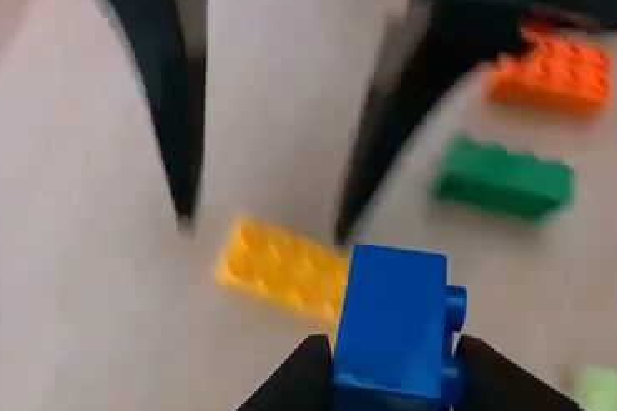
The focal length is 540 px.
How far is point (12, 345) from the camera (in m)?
0.24
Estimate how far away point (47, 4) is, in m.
0.28
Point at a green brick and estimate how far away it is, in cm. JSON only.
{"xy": [504, 180], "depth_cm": 25.6}
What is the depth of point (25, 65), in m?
0.27
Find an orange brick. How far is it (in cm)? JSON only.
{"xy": [549, 74], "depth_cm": 28.9}
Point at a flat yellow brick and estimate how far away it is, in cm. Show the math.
Position in the image: (280, 265)
Edge pixels: (271, 304), (301, 235)
Size in the image = √((301 - 271)² + (304 - 235)²) = 75 px
Physical size ≈ 3.4 cm
Distance = focal length · physical size / size in the image = 540 · 3.4 / 75 = 24.5 cm
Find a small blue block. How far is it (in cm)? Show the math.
Position in the image: (394, 348)
Edge pixels: (334, 345), (455, 358)
Size in the image = √((455 - 334)² + (358 - 345)²) = 122 px
Physical size ≈ 2.1 cm
Distance = focal length · physical size / size in the image = 540 · 2.1 / 122 = 9.3 cm
